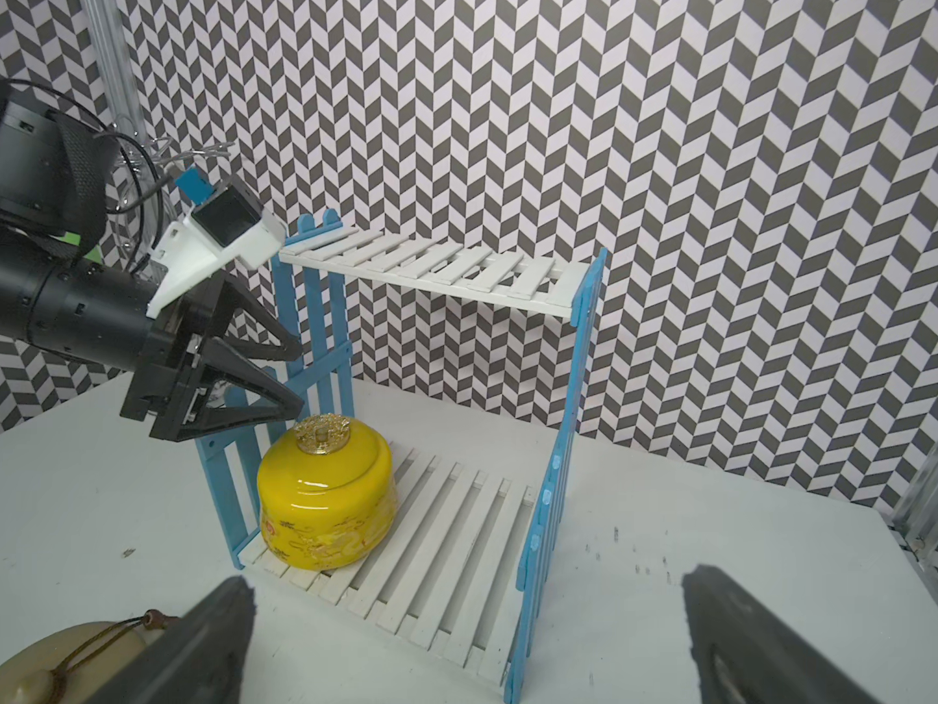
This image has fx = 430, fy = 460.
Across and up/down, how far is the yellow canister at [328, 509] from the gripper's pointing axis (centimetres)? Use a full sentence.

In gripper coordinates, pointing the fingers straight at the yellow canister at [328, 509] calls for a shift of 10.3 centimetres to the left and 21.0 centimetres down.

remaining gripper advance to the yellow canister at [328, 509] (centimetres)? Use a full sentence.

For the fingertips to be even with the yellow canister at [328, 509], the arm must advance 21.6 centimetres.

